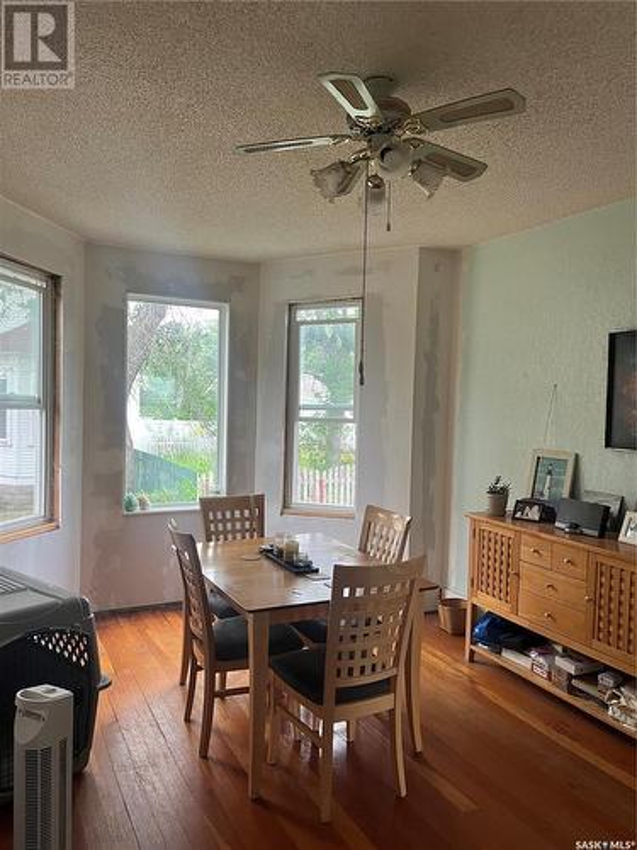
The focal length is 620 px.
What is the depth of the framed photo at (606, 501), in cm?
327.0
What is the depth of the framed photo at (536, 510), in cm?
358.0
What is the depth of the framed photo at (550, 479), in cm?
369.7
